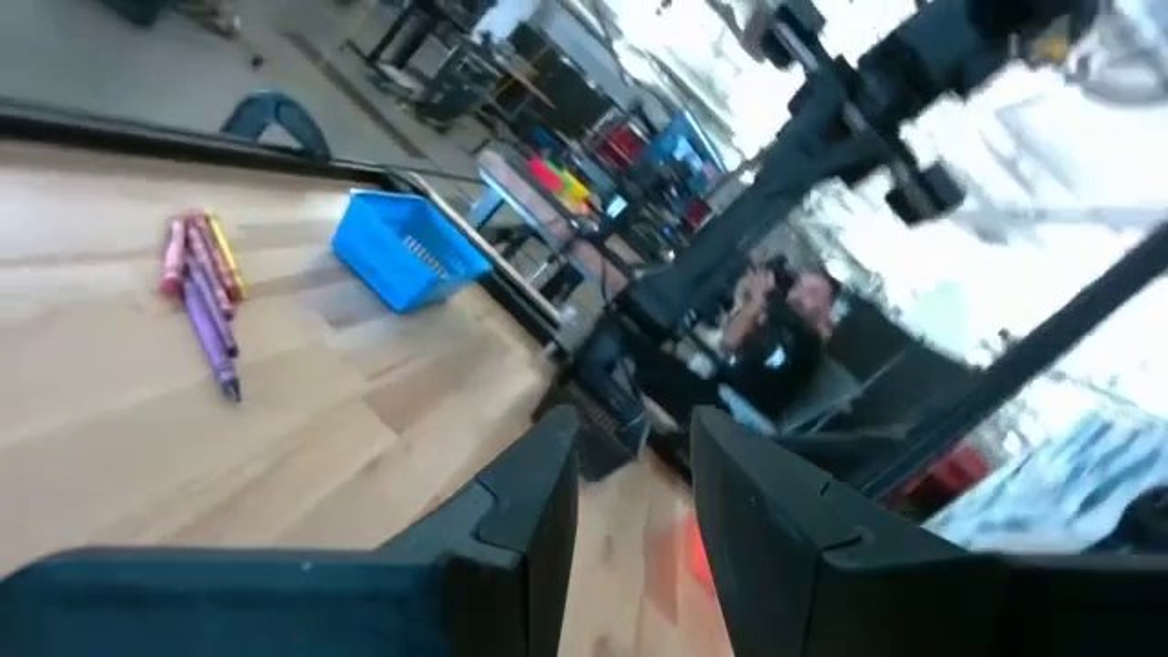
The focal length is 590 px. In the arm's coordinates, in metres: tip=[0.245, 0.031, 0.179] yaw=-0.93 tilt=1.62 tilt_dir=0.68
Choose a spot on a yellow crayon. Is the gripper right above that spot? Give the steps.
Yellow crayon: pixel (212, 218)
Going straight down, the gripper lands: below the picture
Offset right in the picture ≈ -0.217 m
Offset up in the picture ≈ 0.336 m
Picture right, in the arm's axes = (cos(yaw), sin(yaw)) = (cos(-0.93), sin(-0.93)) = (0.598, -0.802)
Picture up, in the arm's axes = (-sin(yaw), cos(yaw)) = (0.802, 0.598)
Move = offset right × picture right + offset up × picture up = -0.217 × (0.598, -0.802) + 0.336 × (0.802, 0.598) = (0.140, 0.375) m
Goal = tip + move = (0.245, 0.031) + (0.140, 0.375) = (0.385, 0.406) m
Distance to move = √(0.140² + 0.375²) = 0.400 m
Lined up (within 0.02 m)? 0.400 ≥ 0.02, so no
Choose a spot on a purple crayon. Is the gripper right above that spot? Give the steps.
Purple crayon: pixel (196, 309)
Going straight down, the gripper lands: below the picture
Offset right in the picture ≈ -0.155 m
Offset up in the picture ≈ 0.238 m
Picture right, in the arm's axes = (cos(yaw), sin(yaw)) = (cos(-0.93), sin(-0.93)) = (0.598, -0.802)
Picture up, in the arm's axes = (-sin(yaw), cos(yaw)) = (0.802, 0.598)
Move = offset right × picture right + offset up × picture up = -0.155 × (0.598, -0.802) + 0.238 × (0.802, 0.598) = (0.098, 0.267) m
Goal = tip + move = (0.245, 0.031) + (0.098, 0.267) = (0.343, 0.298) m
Distance to move = √(0.098² + 0.267²) = 0.284 m
Lined up (within 0.02 m)? 0.284 ≥ 0.02, so no
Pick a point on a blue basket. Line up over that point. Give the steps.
Blue basket: pixel (398, 245)
Going straight down, the gripper lands: below the picture
Offset right in the picture ≈ -0.114 m
Offset up in the picture ≈ 0.411 m
Picture right, in the arm's axes = (cos(yaw), sin(yaw)) = (cos(-0.93), sin(-0.93)) = (0.598, -0.802)
Picture up, in the arm's axes = (-sin(yaw), cos(yaw)) = (0.802, 0.598)
Move = offset right × picture right + offset up × picture up = -0.114 × (0.598, -0.802) + 0.411 × (0.802, 0.598) = (0.261, 0.337) m
Goal = tip + move = (0.245, 0.031) + (0.261, 0.337) = (0.506, 0.368) m
Distance to move = √(0.261² + 0.337²) = 0.426 m
Lined up before the move (within 0.02 m)? 0.426 ≥ 0.02, so no
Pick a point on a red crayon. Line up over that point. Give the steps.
Red crayon: pixel (176, 245)
Going straight down, the gripper lands: below the picture
Offset right in the picture ≈ -0.200 m
Offset up in the picture ≈ 0.275 m
Picture right, in the arm's axes = (cos(yaw), sin(yaw)) = (cos(-0.93), sin(-0.93)) = (0.598, -0.802)
Picture up, in the arm's axes = (-sin(yaw), cos(yaw)) = (0.802, 0.598)
Move = offset right × picture right + offset up × picture up = -0.200 × (0.598, -0.802) + 0.275 × (0.802, 0.598) = (0.101, 0.325) m
Goal = tip + move = (0.245, 0.031) + (0.101, 0.325) = (0.346, 0.356) m
Distance to move = √(0.101² + 0.325²) = 0.340 m
Lined up before the move (within 0.02 m)? 0.340 ≥ 0.02, so no
